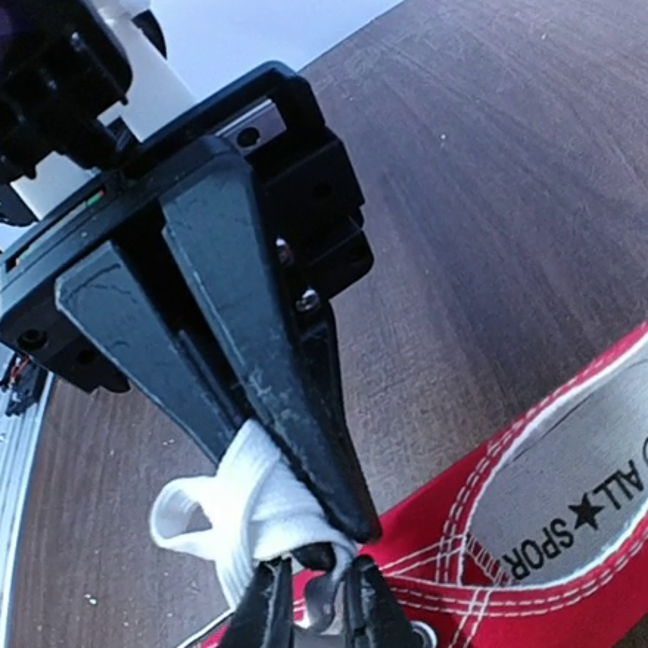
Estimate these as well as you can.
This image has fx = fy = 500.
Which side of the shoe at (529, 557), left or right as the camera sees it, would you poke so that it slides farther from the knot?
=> left
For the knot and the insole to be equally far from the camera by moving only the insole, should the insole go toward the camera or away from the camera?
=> toward the camera
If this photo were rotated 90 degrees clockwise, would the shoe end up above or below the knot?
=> below
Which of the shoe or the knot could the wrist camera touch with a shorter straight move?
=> the knot
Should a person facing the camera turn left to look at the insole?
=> yes
